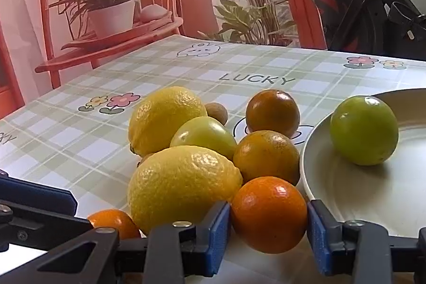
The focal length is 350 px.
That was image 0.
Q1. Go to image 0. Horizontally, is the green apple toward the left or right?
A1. right

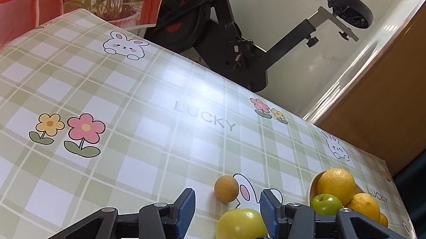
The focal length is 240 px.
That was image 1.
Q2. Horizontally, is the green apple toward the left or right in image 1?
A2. right

